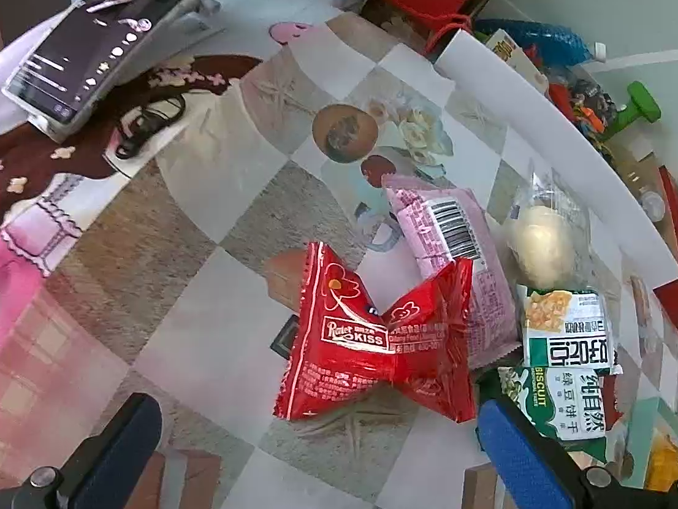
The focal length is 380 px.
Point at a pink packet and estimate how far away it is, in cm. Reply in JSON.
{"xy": [443, 223], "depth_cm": 17.3}
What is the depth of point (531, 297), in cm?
20.1
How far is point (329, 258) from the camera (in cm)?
15.1
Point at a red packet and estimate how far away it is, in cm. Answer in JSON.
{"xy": [344, 350], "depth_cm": 13.2}
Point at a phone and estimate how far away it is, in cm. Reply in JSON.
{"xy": [72, 68], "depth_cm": 15.0}
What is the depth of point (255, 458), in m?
0.146
